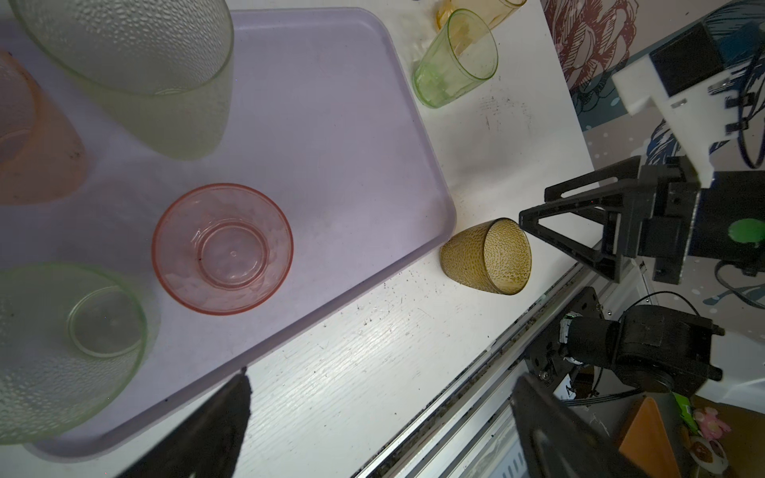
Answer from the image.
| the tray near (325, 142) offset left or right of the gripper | Left by 5.3 cm. |
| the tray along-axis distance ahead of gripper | 22.6 cm. |
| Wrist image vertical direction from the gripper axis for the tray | Up. |
